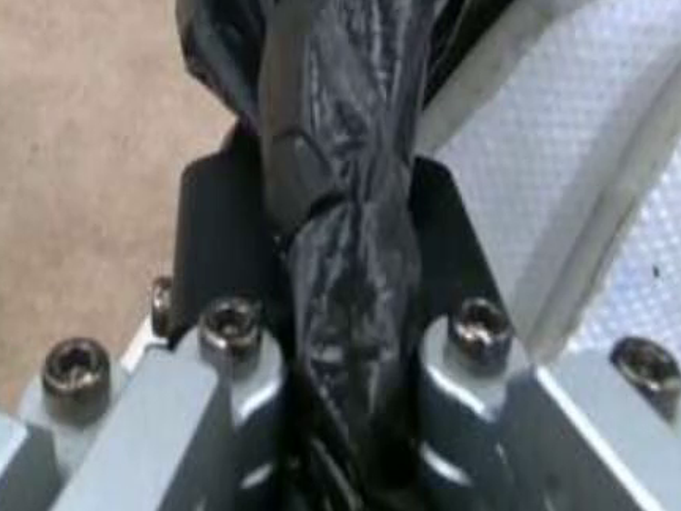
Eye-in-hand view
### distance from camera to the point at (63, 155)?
965 mm

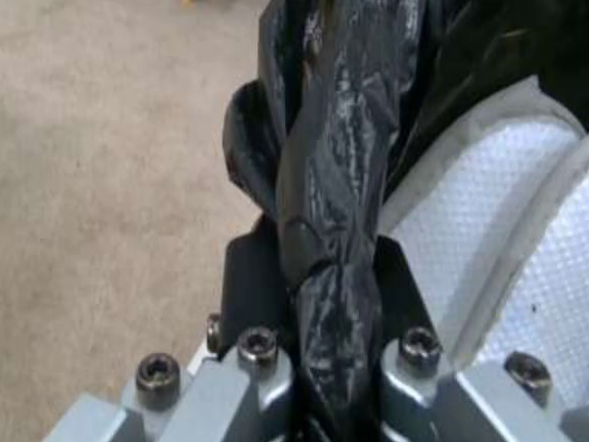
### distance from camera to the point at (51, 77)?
1094 mm

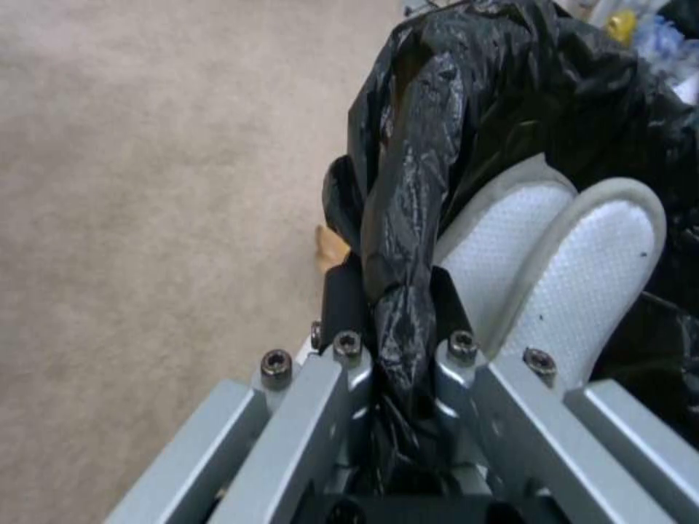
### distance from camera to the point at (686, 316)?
199 mm

